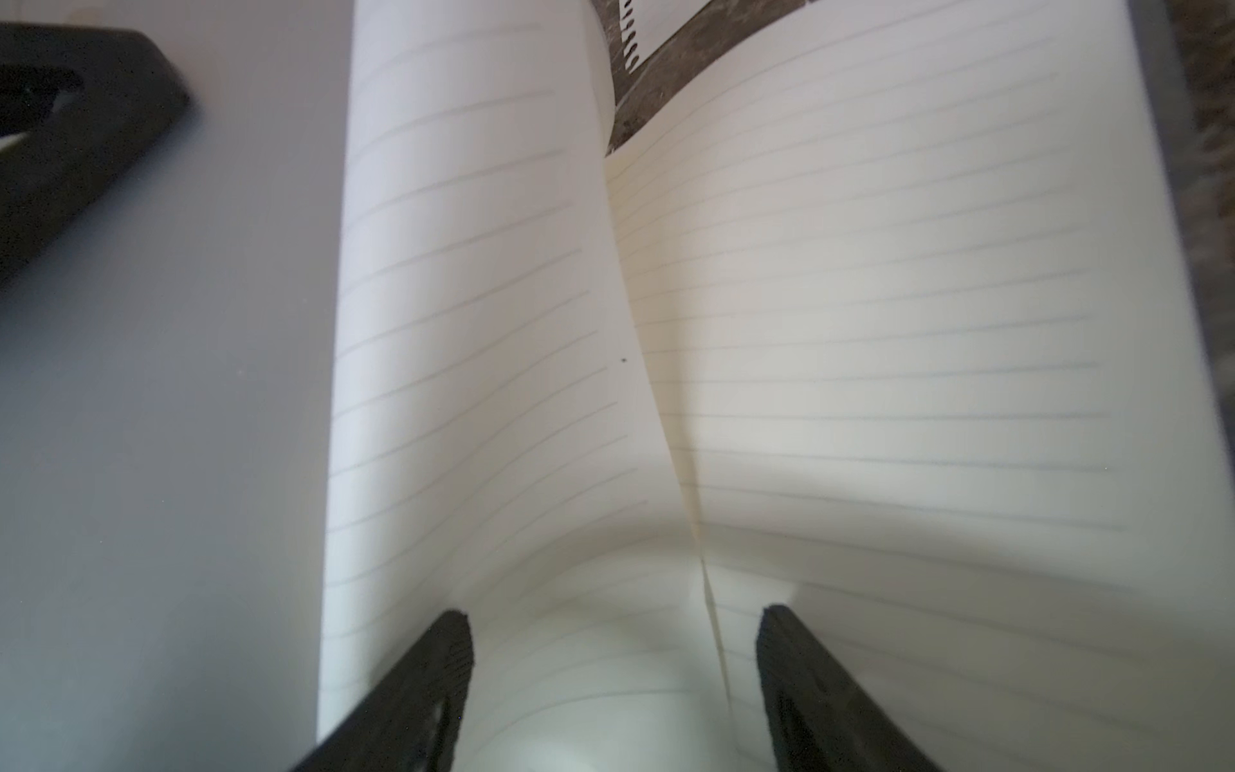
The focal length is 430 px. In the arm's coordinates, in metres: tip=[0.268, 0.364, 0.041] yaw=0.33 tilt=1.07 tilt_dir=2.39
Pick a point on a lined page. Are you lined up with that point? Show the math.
Lined page: at (902, 264)
Where the gripper would land if lowered straight down: (665, 626)
Error right in the picture ~ 0.067 m
Error up in the picture ~ 0.073 m
Picture right, in the arm's axes = (cos(yaw), sin(yaw)) = (cos(0.33), sin(0.33)) = (0.946, 0.324)
Picture up, in the arm's axes = (-sin(yaw), cos(yaw)) = (-0.324, 0.946)
Move = error right * picture right + error up * picture up = 0.067 * (0.946, 0.324) + 0.073 * (-0.324, 0.946) = (0.040, 0.091) m
Target = tip + move = (0.268, 0.364) + (0.040, 0.091) = (0.308, 0.455) m
Distance to move = sqrt(0.040**2 + 0.091**2) = 0.099 m
Lined up (within 0.02 m)? 0.099 >= 0.02, so no
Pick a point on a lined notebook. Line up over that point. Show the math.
Lined notebook: at (804, 355)
Where the gripper would land if lowered straight down: (665, 626)
Error right in the picture ~ 0.043 m
Error up in the picture ~ 0.059 m
Picture right, in the arm's axes = (cos(yaw), sin(yaw)) = (cos(0.33), sin(0.33)) = (0.946, 0.324)
Picture up, in the arm's axes = (-sin(yaw), cos(yaw)) = (-0.324, 0.946)
Move = error right * picture right + error up * picture up = 0.043 * (0.946, 0.324) + 0.059 * (-0.324, 0.946) = (0.022, 0.070) m
Target = tip + move = (0.268, 0.364) + (0.022, 0.070) = (0.290, 0.434) m
Distance to move = sqrt(0.022**2 + 0.070**2) = 0.073 m
Already lined up (within 0.02 m)? 0.073 >= 0.02, so no
